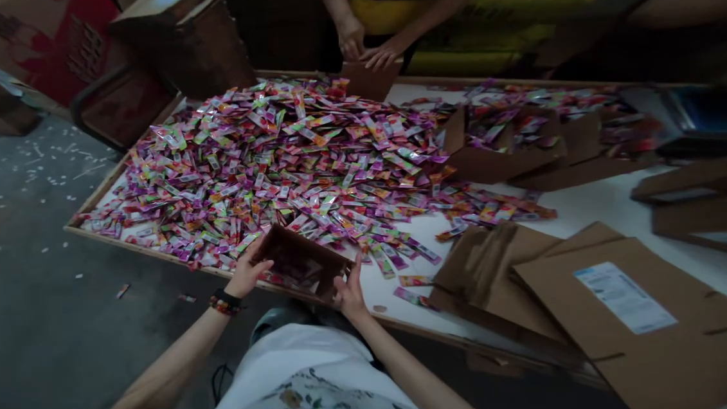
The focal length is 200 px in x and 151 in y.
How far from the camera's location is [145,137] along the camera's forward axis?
579mm

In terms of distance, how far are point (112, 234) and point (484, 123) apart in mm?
1301

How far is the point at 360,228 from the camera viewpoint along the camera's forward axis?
650 mm

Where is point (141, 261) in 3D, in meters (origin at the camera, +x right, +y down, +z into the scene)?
(-1.414, 0.510, 0.878)

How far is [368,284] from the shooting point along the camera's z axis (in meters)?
0.617

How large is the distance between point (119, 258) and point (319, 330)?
1.568 metres

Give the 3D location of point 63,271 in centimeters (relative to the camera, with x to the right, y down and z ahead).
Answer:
(-199.7, 62.6, 70.0)

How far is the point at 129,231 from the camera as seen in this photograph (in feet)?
1.516

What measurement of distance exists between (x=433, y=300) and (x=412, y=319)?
0.281ft

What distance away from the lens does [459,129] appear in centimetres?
68.7

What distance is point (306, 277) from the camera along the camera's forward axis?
1.862 ft

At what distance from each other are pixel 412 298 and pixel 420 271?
0.318 ft

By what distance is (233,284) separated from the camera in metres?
0.302

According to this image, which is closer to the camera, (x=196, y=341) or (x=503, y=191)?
(x=196, y=341)

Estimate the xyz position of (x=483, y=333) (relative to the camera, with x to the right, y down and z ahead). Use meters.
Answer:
(0.270, 0.427, 0.651)

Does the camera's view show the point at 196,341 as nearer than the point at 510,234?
Yes

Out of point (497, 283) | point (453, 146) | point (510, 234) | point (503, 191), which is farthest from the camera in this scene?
point (503, 191)

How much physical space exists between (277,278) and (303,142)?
0.551 meters

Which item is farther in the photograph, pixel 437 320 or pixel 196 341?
pixel 437 320

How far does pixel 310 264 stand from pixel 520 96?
1.088 metres

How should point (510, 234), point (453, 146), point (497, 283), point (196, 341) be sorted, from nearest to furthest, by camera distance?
1. point (196, 341)
2. point (497, 283)
3. point (510, 234)
4. point (453, 146)

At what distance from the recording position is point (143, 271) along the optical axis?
87.6 centimetres

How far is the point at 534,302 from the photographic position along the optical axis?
0.534 meters
